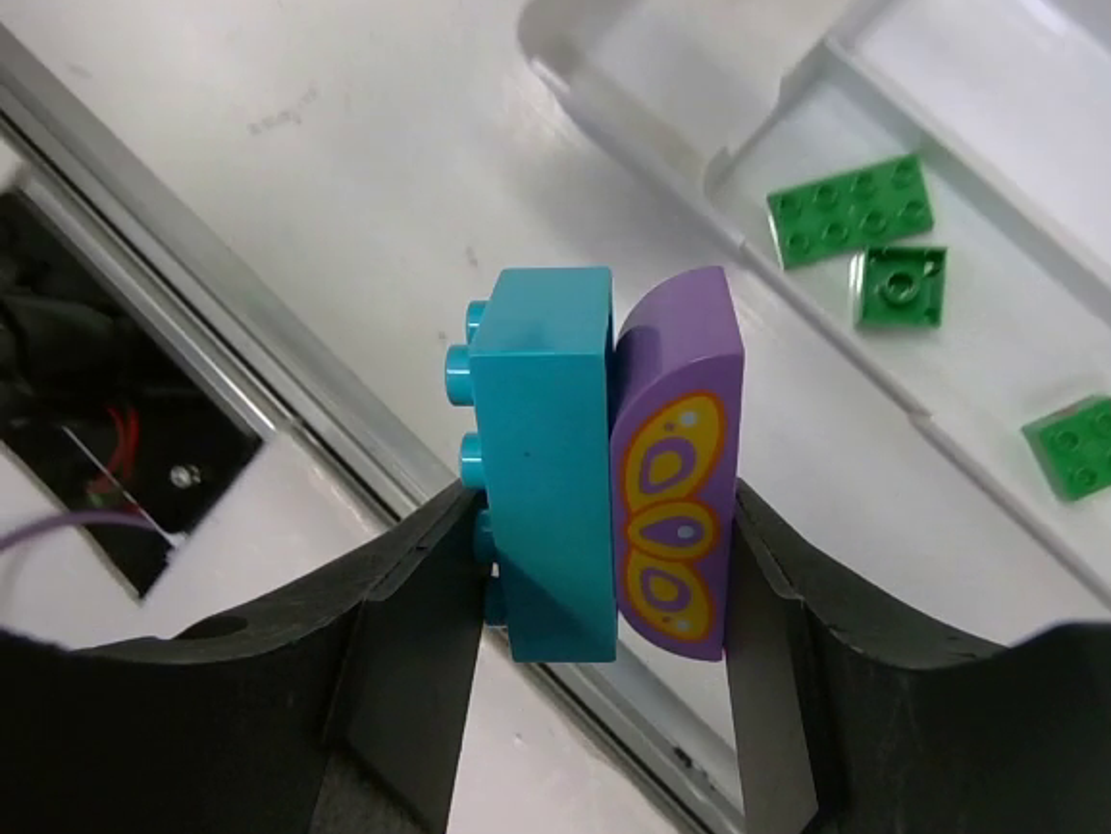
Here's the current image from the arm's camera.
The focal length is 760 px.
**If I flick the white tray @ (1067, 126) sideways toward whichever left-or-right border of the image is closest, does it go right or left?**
right

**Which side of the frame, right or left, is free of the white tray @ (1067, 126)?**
left

